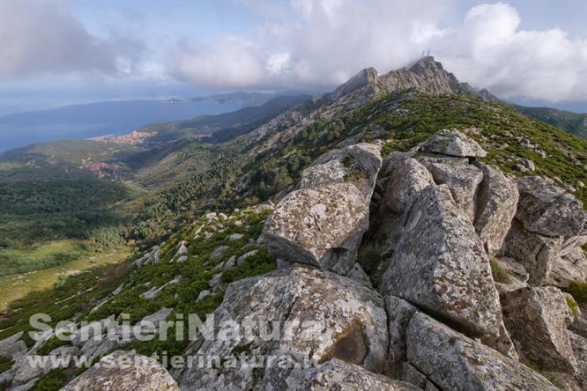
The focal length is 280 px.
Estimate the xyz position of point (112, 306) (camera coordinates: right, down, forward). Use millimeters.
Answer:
(-15051, 9192, 23156)

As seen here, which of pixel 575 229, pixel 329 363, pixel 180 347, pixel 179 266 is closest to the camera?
pixel 329 363

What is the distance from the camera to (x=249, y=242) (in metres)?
25.6

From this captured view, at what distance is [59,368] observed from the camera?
1639cm

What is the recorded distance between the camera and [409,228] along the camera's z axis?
13.2 m

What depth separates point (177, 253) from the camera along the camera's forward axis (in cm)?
3275

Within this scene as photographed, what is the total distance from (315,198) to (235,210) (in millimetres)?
30646

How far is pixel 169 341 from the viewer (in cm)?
1346

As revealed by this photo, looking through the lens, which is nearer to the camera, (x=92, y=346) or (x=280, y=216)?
(x=280, y=216)

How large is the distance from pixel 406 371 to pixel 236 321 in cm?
632

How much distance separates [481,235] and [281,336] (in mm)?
12926

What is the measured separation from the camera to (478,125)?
215ft

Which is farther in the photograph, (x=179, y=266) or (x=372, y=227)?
(x=179, y=266)

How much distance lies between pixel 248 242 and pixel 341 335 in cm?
1705

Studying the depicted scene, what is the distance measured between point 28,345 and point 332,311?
3635 centimetres

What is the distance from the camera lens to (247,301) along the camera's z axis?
1173 cm

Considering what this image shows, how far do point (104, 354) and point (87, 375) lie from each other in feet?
28.7

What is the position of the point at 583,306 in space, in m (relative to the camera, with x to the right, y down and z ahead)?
(17.47, 6.66, 16.77)

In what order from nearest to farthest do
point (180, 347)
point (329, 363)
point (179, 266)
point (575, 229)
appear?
point (329, 363), point (180, 347), point (575, 229), point (179, 266)

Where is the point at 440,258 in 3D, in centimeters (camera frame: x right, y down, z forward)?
(538, 231, 1021)

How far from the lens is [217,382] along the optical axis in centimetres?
948

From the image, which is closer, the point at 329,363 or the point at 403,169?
the point at 329,363

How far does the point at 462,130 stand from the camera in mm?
59688
